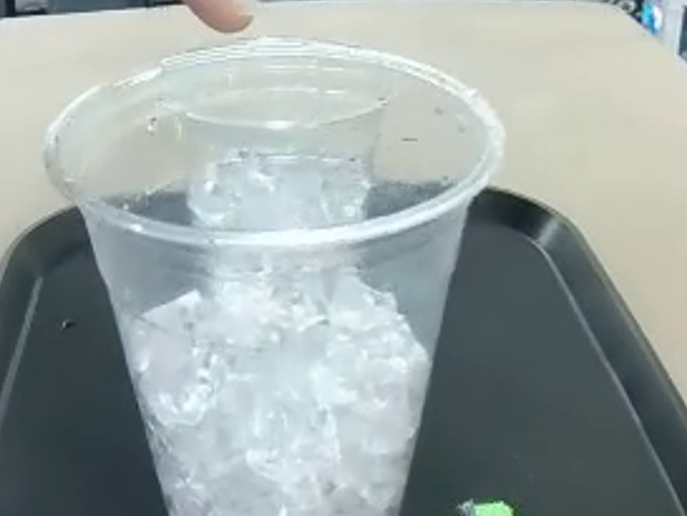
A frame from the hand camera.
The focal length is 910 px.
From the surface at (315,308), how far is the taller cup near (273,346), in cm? 1.2 cm.
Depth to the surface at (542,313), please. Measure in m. 0.389 m.
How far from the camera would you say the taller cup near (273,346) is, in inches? 6.6 in.
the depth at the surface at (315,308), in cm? 16.3 cm.
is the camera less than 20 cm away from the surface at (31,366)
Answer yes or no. No.
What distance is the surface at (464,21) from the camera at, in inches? 29.2 in.
